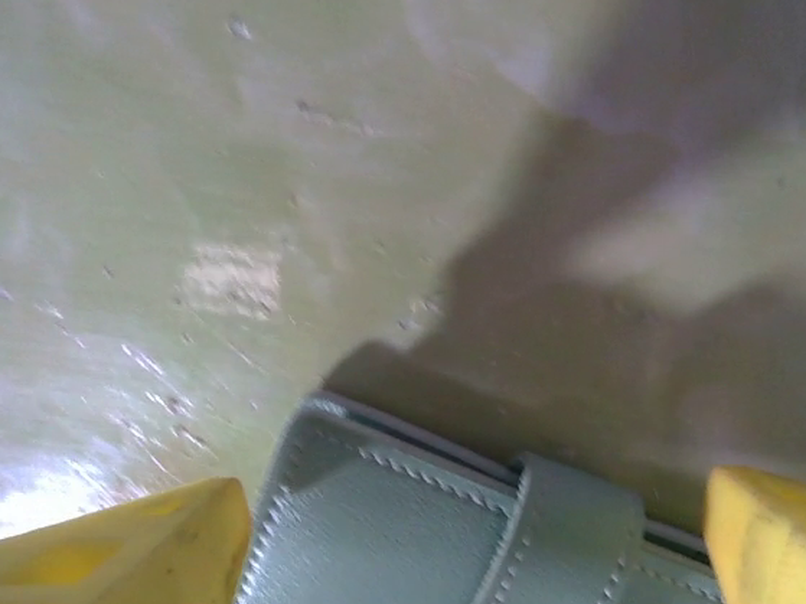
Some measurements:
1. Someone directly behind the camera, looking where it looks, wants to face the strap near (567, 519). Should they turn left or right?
right
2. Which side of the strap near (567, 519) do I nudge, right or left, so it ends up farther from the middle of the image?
left
